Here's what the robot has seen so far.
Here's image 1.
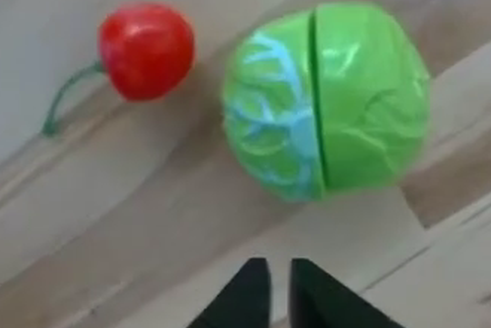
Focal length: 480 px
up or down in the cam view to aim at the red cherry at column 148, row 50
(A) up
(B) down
(A) up
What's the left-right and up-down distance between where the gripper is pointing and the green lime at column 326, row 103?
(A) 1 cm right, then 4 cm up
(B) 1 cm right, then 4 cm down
(A) 1 cm right, then 4 cm up
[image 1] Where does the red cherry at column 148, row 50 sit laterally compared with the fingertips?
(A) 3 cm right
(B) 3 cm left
(B) 3 cm left
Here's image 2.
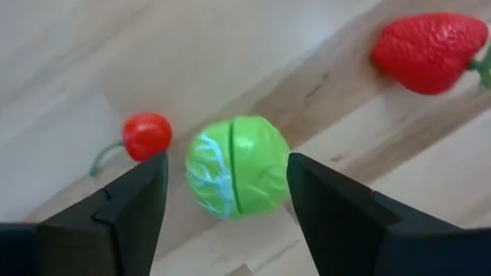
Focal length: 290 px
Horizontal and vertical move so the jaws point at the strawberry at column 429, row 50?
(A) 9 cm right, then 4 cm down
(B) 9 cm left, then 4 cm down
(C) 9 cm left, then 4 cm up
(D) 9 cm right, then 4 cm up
(D) 9 cm right, then 4 cm up
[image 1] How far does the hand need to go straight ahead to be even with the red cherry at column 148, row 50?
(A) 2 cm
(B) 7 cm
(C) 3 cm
(C) 3 cm
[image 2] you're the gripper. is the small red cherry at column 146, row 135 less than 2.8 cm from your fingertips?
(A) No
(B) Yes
(A) No
